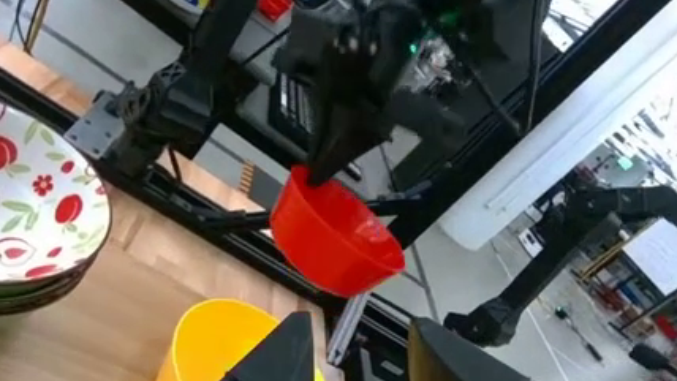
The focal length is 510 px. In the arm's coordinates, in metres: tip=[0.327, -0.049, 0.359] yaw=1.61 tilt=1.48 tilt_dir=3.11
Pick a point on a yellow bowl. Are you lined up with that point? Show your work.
Yellow bowl: pixel (211, 343)
Going straight down, the gripper lands: below the picture
Error right in the picture ≈ 0.030 m
Error up in the picture ≈ 0.199 m
Picture right, in the arm's axes = (cos(yaw), sin(yaw)) = (cos(1.61), sin(1.61)) = (-0.039, 0.999)
Picture up, in the arm's axes = (-sin(yaw), cos(yaw)) = (-0.999, -0.039)
Move = error right * picture right + error up * picture up = 0.030 * (-0.039, 0.999) + 0.199 * (-0.999, -0.039) = (-0.200, 0.022) m
New position = tip + move = (0.327, -0.049) + (-0.200, 0.022) = (0.127, -0.027) m
Length of the move = sqrt((-0.200)^2 + 0.022^2) = 0.201 m
Lined up (within 0.02 m)? 0.201 >= 0.02, so no
